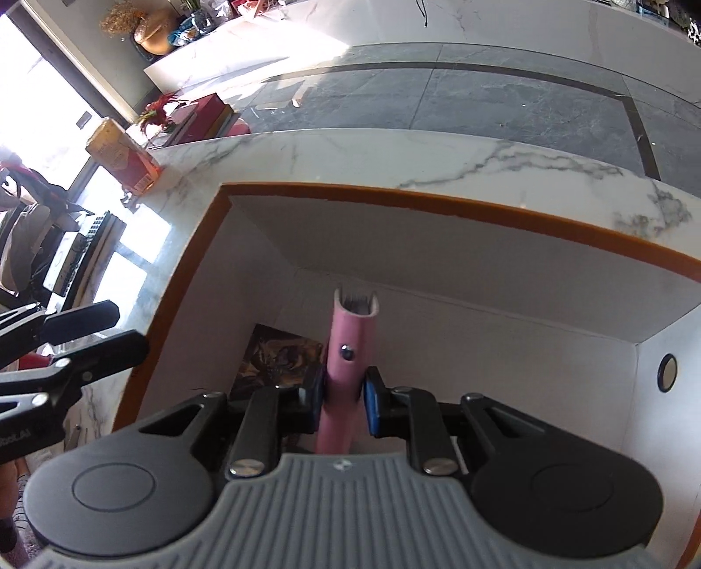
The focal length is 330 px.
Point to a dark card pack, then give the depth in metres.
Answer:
(280, 357), 0.225 metres

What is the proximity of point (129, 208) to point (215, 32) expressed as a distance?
1559mm

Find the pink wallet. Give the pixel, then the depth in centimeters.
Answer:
(348,355), 11.9 centimeters

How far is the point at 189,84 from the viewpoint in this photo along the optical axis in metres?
1.70

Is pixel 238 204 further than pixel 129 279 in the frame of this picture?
No

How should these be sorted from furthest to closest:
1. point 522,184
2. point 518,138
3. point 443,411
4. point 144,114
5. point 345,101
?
1. point 345,101
2. point 518,138
3. point 144,114
4. point 522,184
5. point 443,411

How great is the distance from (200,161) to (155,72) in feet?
7.01

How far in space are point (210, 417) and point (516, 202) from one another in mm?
265

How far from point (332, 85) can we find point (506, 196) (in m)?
1.16

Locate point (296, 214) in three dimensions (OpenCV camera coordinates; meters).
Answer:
(-0.028, -0.047, 0.185)

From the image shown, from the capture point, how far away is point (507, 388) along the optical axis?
7.50 inches

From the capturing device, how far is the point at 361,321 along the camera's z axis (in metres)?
0.12

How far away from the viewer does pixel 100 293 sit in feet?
1.27

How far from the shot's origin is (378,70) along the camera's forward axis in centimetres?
106.2

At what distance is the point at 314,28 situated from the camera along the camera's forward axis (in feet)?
3.77

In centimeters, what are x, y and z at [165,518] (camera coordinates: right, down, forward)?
(-2.9, 3.6, 3.8)

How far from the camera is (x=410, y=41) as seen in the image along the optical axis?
108.4 cm

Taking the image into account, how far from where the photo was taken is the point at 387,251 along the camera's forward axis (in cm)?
19.1

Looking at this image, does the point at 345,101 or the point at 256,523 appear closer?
the point at 256,523
